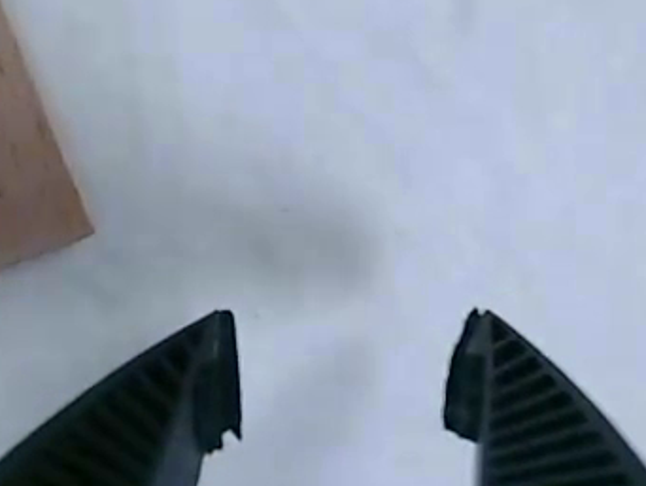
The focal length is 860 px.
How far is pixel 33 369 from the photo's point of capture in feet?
0.45

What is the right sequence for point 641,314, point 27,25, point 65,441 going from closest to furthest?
point 65,441
point 27,25
point 641,314

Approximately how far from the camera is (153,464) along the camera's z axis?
99 millimetres

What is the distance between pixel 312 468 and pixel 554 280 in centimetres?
5.4

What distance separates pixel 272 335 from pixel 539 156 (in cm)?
5.4

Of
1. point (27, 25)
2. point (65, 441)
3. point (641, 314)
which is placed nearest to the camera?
point (65, 441)

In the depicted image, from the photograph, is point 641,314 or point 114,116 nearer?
point 114,116

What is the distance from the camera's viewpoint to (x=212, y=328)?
122mm

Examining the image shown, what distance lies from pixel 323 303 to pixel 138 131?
4.3 centimetres

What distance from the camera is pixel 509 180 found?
14.8 centimetres

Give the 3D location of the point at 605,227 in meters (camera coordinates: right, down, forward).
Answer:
(0.049, -0.003, 0.154)

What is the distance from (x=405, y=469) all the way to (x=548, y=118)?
0.221ft

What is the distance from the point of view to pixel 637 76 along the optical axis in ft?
0.48

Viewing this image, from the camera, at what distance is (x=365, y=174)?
14.2 centimetres

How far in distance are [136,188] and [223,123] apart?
17 millimetres

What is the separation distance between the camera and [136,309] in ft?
0.46

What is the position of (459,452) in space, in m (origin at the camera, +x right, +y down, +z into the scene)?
(0.025, 0.038, 0.160)

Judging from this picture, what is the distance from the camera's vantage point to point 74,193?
0.415 feet

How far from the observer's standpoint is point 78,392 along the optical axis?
141mm

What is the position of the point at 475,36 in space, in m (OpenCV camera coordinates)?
(0.024, -0.033, 0.139)

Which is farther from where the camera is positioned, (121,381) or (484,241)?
(484,241)

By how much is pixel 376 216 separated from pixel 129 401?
0.184 feet
